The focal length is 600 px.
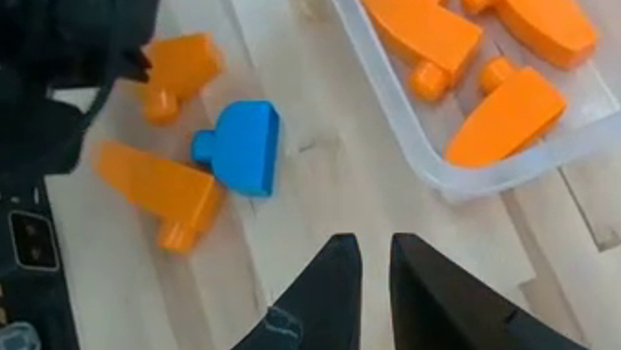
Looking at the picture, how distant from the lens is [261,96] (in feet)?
1.511

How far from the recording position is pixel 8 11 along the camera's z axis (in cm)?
29.6

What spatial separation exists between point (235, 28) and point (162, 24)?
0.064 metres

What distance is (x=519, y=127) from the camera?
0.383 m

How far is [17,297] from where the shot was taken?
0.433 m

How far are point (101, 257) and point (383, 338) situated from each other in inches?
8.51

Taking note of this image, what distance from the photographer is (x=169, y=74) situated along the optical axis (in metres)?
0.442

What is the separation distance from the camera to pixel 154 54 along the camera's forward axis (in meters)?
0.451

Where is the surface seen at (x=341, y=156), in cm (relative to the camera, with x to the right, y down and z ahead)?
(2.3, -1.4, 43.6)

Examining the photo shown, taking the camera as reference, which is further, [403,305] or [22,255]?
[22,255]

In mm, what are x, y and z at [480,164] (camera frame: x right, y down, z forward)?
(110, -7, 382)

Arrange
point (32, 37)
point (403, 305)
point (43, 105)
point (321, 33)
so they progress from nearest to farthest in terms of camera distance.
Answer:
1. point (403, 305)
2. point (32, 37)
3. point (43, 105)
4. point (321, 33)

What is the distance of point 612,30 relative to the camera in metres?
0.422

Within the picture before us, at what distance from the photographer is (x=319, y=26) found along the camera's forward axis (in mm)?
467

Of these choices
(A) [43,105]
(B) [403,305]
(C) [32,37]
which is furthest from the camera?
(A) [43,105]

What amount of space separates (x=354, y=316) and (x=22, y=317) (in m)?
0.430

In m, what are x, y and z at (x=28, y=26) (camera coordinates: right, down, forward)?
(-0.144, -0.076, 0.306)

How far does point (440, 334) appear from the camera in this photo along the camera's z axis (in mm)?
75

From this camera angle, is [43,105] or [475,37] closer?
[43,105]

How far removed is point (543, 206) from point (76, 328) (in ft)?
1.126

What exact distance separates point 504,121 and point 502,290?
11.1cm

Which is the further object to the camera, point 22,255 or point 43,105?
point 22,255

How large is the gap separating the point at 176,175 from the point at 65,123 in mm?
104
